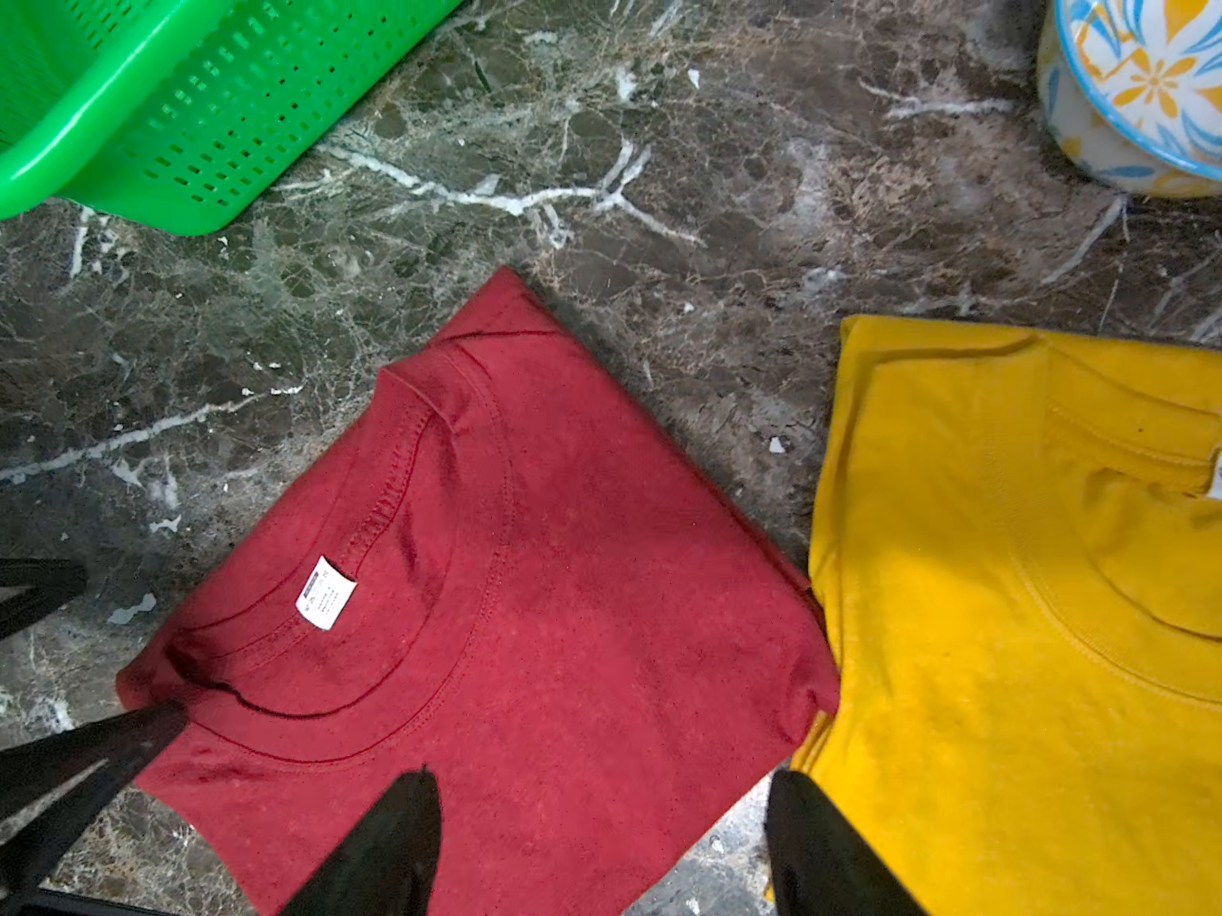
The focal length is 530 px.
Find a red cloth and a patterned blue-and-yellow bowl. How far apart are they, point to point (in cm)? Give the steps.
Red cloth: pixel (573, 648), depth ≈ 22.3 cm
Patterned blue-and-yellow bowl: pixel (1197, 96), depth ≈ 19.9 cm
Offset in the image plane ≈ 30.7 cm
Depth offset = 22.3 - 19.9 = 2.4 cm
Straight-line distance = √(offset in the image plane² + depth offset²) = √(30.7² + 2.4²) = 30.8 cm
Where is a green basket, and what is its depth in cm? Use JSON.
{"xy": [135, 107], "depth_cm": 17.5}
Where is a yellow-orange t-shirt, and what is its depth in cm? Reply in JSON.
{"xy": [1086, 754], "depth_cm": 19.5}
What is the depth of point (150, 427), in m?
0.274
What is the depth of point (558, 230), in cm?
24.6
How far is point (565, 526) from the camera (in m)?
0.227
